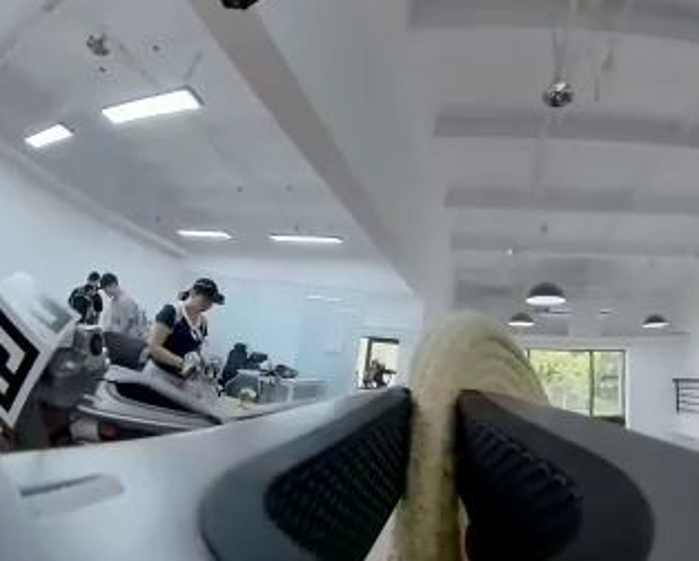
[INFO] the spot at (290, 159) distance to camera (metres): 4.8
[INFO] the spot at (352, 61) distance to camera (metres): 1.5
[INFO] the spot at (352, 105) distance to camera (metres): 1.6
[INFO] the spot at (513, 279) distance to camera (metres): 6.2
